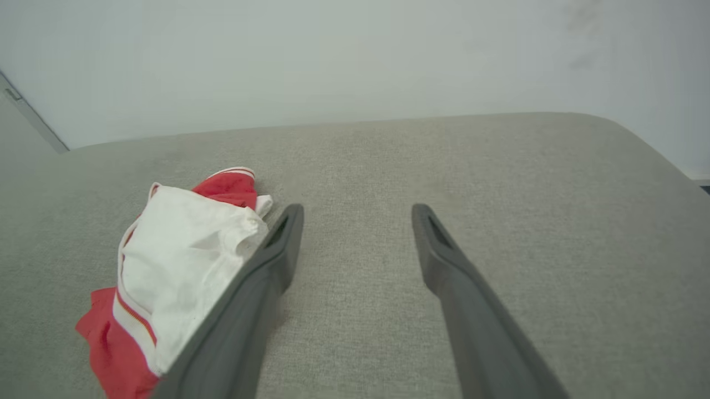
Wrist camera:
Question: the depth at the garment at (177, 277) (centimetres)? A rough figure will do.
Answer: 17 centimetres

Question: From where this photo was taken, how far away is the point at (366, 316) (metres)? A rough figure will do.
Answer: 0.20 metres

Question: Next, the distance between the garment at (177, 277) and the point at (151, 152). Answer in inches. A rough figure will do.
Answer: 16 inches

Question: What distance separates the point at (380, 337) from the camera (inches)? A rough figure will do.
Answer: 8 inches

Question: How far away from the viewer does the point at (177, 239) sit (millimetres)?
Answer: 187 millimetres

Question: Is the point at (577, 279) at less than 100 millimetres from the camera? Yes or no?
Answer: No

